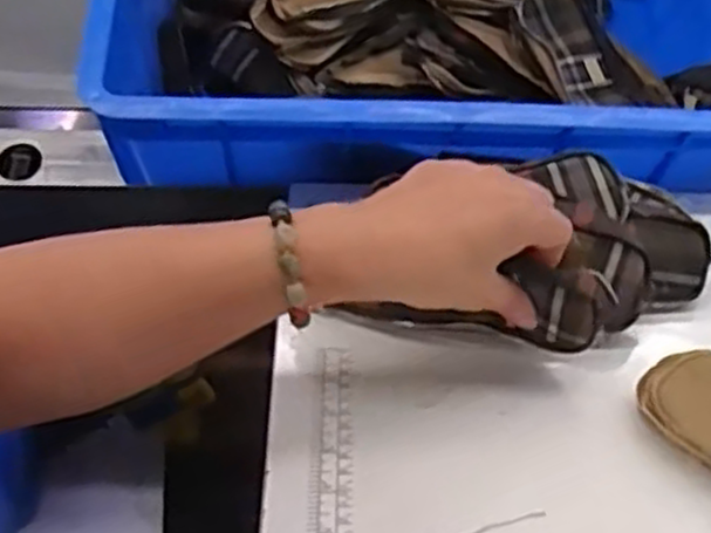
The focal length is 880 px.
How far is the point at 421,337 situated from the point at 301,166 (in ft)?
0.59

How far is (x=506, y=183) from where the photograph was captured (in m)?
0.45

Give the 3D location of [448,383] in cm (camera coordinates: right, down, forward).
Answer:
(5.5, 6.9, 51.4)

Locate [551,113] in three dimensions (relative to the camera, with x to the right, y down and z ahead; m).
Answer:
(0.137, -0.107, 0.600)

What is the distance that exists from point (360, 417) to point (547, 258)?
13.7cm

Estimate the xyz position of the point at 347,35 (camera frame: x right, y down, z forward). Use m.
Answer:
(-0.006, -0.195, 0.734)

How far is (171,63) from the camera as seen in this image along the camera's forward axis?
767mm

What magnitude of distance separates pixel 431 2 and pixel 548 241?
0.38m

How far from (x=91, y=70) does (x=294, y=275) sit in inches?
10.20

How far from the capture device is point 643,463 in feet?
1.53

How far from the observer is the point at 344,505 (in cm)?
44.8

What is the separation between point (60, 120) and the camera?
803mm

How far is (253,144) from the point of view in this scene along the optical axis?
24.50 inches

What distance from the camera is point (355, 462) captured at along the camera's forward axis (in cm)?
46.8

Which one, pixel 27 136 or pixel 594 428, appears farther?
pixel 27 136

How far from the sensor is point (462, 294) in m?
0.45

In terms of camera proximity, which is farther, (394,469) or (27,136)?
(27,136)

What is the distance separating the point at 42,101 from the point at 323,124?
337 mm

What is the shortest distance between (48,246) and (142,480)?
510 millimetres

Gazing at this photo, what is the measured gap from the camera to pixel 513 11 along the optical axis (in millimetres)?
790
